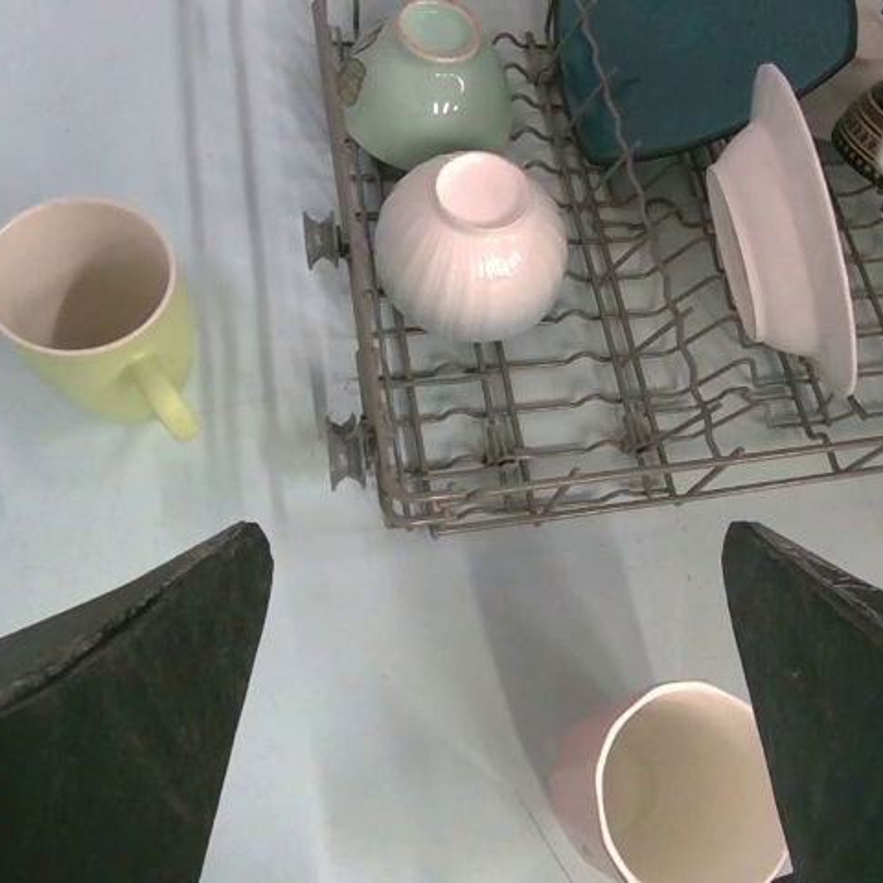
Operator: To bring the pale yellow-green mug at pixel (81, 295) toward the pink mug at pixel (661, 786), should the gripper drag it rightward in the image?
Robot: yes
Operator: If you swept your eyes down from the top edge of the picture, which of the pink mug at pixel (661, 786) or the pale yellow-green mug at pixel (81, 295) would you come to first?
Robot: the pale yellow-green mug
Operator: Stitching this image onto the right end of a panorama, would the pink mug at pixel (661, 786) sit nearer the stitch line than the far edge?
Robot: no
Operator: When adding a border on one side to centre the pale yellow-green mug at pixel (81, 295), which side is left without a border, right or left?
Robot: right
